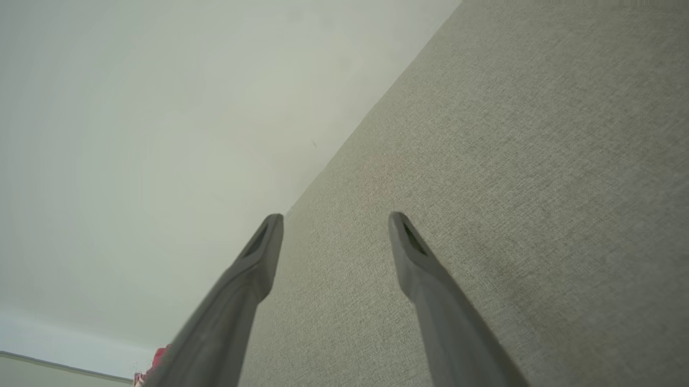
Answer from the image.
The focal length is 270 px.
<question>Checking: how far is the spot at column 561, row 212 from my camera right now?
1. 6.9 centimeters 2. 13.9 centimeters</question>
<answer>2</answer>
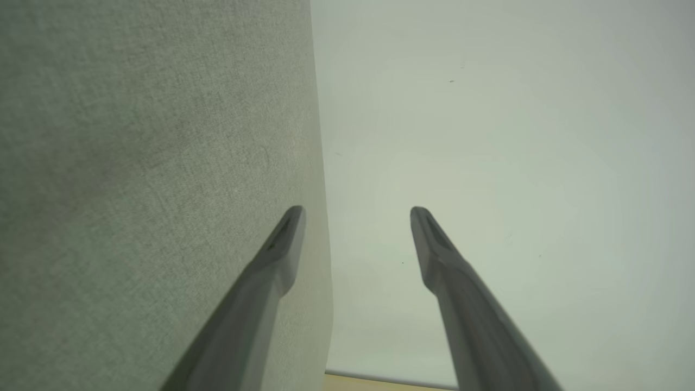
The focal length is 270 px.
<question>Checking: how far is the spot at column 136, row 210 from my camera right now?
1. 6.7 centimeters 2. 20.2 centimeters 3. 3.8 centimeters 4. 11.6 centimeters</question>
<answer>4</answer>
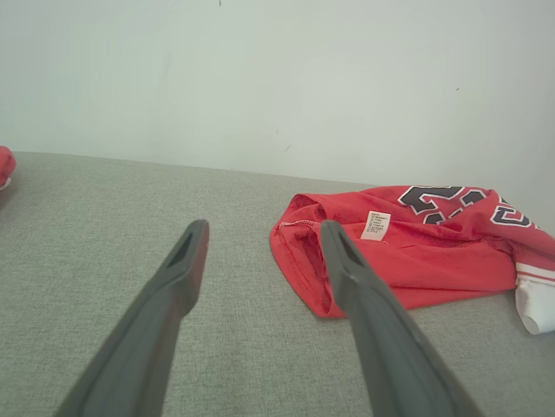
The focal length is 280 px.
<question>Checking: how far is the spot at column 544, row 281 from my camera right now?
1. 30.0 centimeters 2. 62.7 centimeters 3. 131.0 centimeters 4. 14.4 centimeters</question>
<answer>1</answer>
